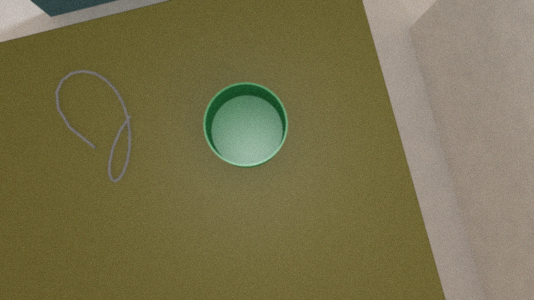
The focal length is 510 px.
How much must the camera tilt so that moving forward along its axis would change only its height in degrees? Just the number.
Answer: 4
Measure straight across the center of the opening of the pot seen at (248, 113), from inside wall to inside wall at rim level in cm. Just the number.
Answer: 10.5
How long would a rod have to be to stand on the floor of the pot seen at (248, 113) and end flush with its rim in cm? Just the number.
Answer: 8.4
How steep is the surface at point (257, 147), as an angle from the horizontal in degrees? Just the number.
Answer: 0
